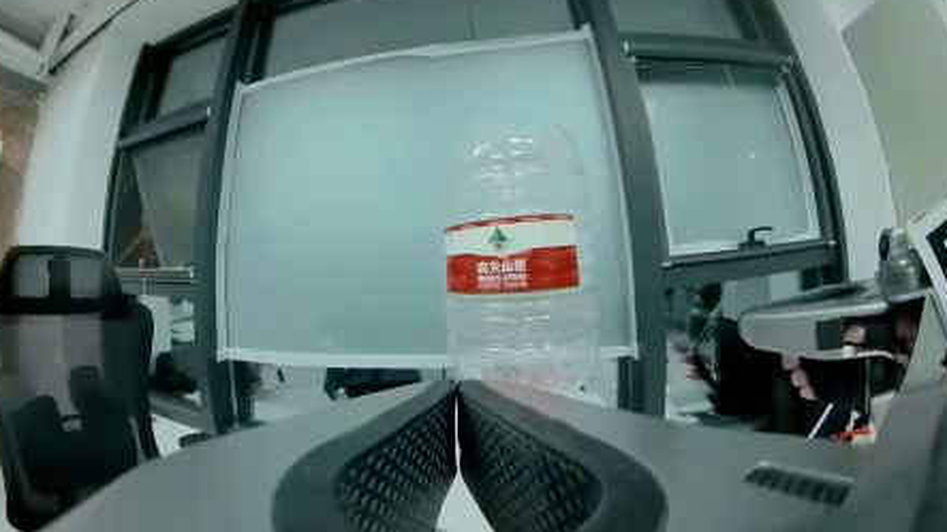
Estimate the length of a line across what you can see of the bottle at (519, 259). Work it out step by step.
True size ~ 20.0 cm
Edges: (448, 261), (591, 257)
Size in pixels = sqrt((591 - 448)**2 + (261 - 257)**2) = 143 px
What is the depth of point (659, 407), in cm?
82.1
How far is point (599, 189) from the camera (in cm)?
104.3
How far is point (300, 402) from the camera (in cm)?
115.6
